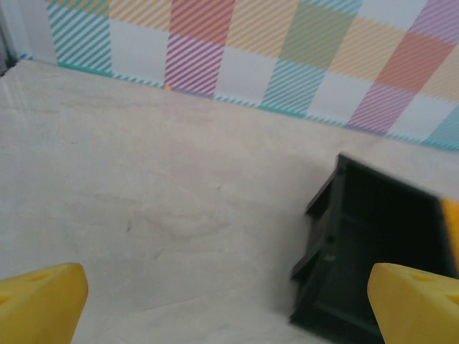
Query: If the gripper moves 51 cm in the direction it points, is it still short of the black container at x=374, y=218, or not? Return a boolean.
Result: False
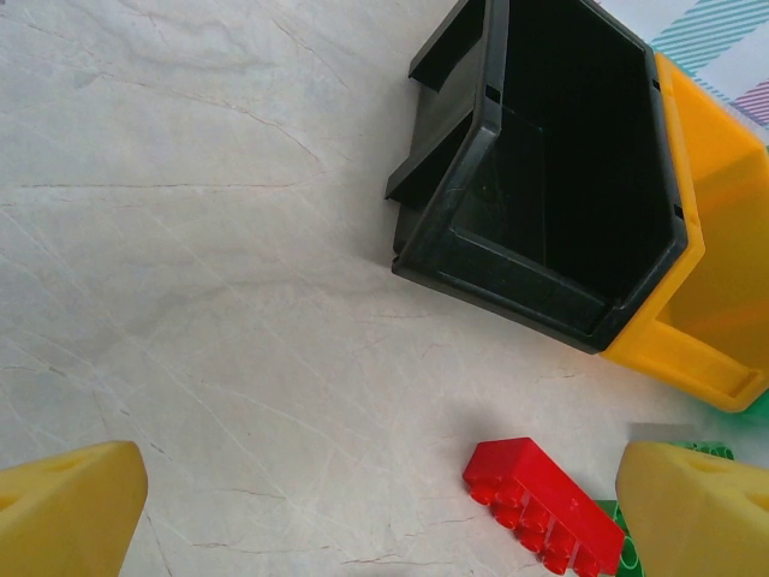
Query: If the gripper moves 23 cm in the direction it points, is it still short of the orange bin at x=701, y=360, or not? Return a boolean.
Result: False
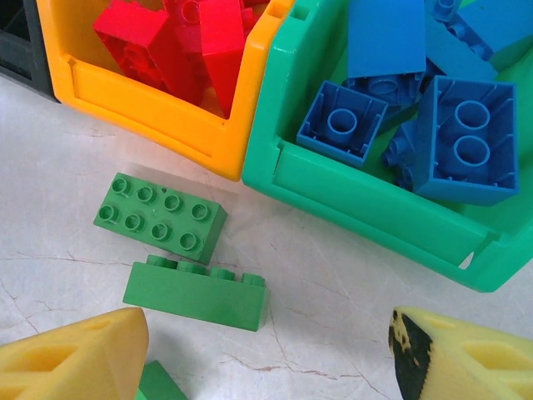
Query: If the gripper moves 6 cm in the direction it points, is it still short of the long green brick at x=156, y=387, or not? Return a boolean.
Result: False
